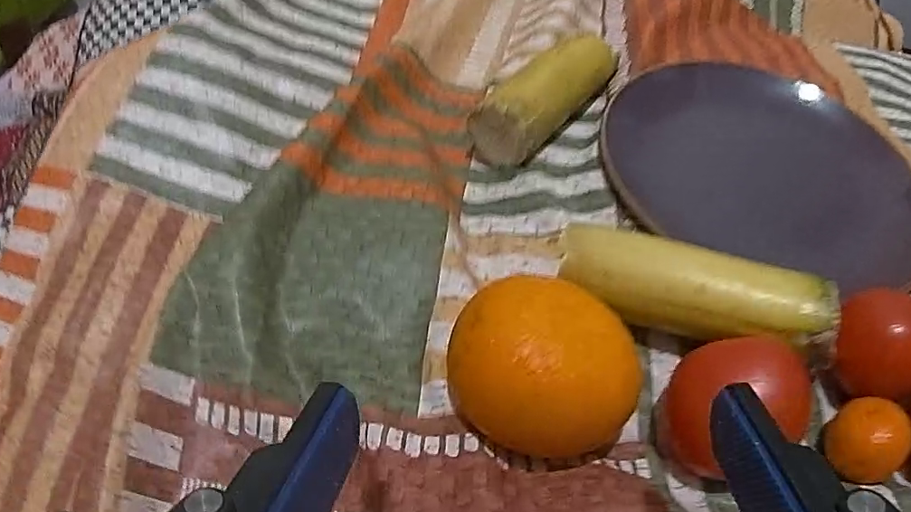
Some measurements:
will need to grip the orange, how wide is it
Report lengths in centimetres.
6.0 cm

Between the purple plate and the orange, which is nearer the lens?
The orange

